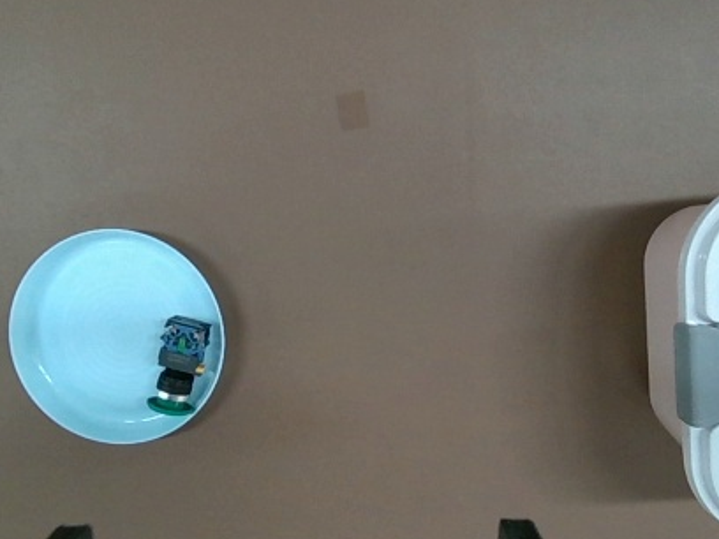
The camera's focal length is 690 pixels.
Across, is the pale blue plate near <97, 296> bigger than 18 inches? Yes or no? Answer: No
Depth estimate for the pale blue plate near <97, 296>, please. Round it. Answer: Roughly 23 inches
